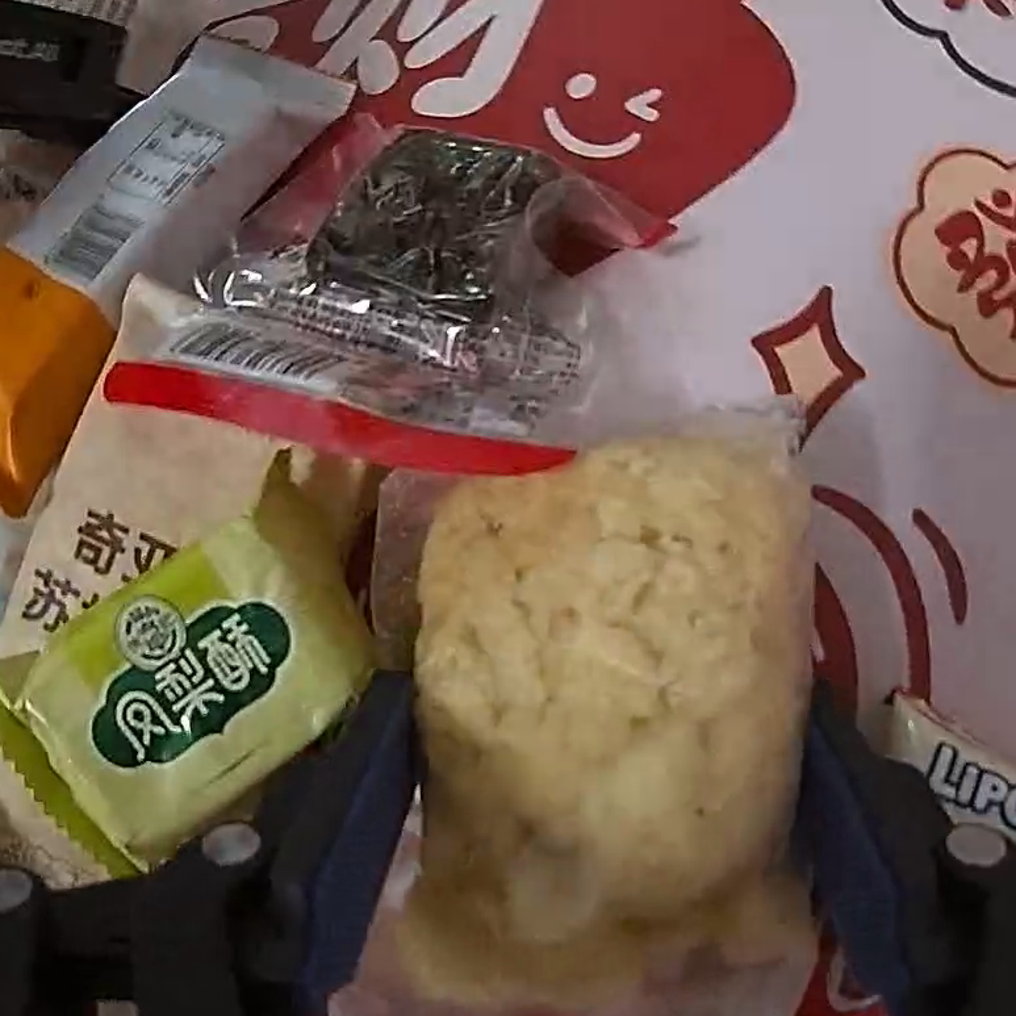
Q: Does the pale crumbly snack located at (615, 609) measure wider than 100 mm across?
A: no
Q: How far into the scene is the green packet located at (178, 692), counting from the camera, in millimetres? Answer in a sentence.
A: The camera is separated from the green packet located at (178, 692) by 110 mm.
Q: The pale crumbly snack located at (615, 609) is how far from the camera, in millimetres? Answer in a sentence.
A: From the viewpoint of this photo, the pale crumbly snack located at (615, 609) is 101 mm away.
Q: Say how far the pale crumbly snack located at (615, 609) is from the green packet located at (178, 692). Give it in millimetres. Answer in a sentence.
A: The Euclidean distance from the pale crumbly snack located at (615, 609) to the green packet located at (178, 692) measures 70 mm.
